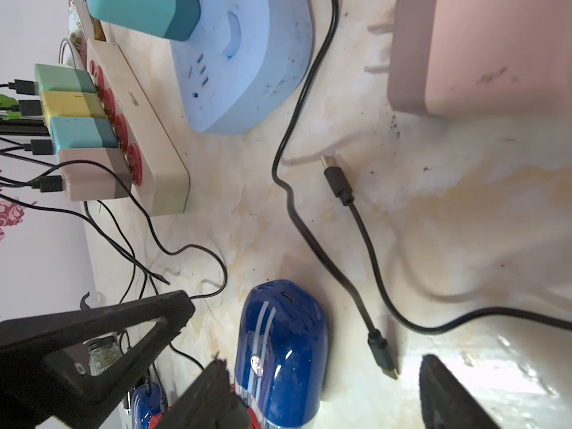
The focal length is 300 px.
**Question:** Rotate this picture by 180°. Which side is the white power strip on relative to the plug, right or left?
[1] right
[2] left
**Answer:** 1

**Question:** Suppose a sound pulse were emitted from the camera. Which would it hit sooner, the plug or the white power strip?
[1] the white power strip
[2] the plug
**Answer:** 2

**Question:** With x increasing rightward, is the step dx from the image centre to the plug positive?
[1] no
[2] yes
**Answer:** 2

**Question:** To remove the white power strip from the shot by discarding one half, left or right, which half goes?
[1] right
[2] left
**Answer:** 2

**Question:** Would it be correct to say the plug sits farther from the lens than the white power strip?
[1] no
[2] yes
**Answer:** 1

